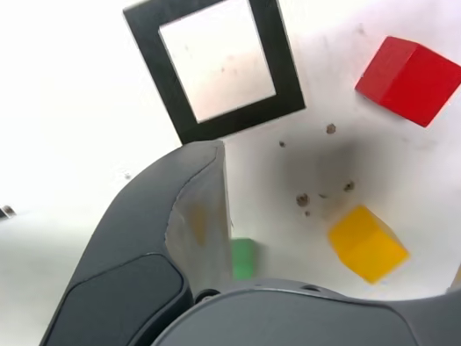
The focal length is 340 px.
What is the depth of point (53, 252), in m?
0.32
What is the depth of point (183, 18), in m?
0.23
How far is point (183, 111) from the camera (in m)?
0.26
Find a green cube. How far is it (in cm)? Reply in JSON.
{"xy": [244, 257], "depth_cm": 29.4}
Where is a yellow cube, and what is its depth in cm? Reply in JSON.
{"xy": [368, 242], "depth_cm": 26.8}
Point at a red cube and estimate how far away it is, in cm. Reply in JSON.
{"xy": [411, 78], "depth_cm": 20.5}
